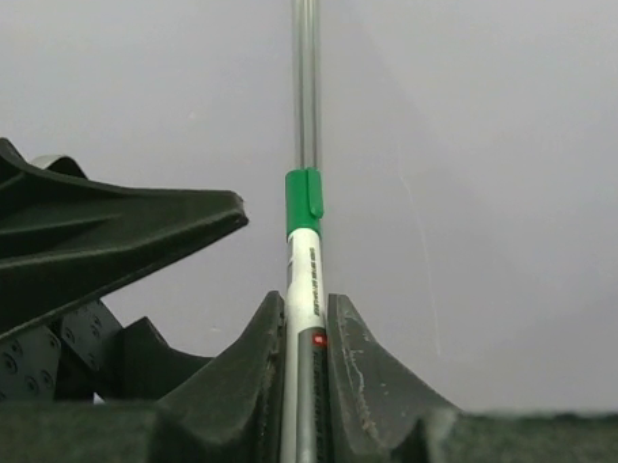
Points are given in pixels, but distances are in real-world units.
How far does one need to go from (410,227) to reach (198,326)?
33.6 cm

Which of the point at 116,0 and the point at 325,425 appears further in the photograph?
the point at 116,0

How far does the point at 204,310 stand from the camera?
84.3 centimetres

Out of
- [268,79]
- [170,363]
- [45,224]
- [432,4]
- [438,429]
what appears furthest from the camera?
[268,79]

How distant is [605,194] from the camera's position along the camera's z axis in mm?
674

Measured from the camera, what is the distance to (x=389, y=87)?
2.798 feet

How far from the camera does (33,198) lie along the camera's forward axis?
183 mm

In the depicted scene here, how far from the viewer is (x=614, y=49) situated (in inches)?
25.65

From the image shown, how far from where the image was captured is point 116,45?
28.98 inches

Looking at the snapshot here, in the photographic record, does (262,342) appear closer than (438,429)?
No

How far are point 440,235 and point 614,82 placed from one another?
11.37 inches

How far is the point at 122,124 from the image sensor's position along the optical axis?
2.446 ft

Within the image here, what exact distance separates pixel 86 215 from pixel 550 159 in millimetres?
657

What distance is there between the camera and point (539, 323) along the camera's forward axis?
0.742 metres

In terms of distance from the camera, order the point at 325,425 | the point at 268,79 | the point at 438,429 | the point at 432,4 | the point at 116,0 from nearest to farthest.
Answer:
the point at 438,429 → the point at 325,425 → the point at 116,0 → the point at 432,4 → the point at 268,79

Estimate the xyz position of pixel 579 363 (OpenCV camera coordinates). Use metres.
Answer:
(0.332, 0.162, 0.715)

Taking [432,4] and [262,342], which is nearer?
[262,342]

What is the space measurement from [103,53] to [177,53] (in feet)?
0.336

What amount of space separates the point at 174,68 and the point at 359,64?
273mm

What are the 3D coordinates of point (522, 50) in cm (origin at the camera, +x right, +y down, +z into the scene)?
(26.2, -22.2, 72.0)

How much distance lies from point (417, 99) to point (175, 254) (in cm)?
72.7

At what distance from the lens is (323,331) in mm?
132

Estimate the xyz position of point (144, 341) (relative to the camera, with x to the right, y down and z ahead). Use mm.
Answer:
(-69, 46, 247)
